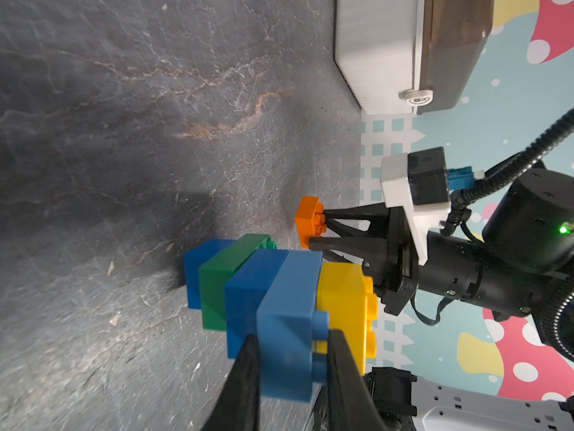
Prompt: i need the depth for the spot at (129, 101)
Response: 12.6 cm

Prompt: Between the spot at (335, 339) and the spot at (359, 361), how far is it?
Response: 2.0 cm

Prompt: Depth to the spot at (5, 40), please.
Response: 8.7 cm

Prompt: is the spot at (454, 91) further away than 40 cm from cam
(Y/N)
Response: Y

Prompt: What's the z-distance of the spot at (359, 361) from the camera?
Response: 9.5 cm

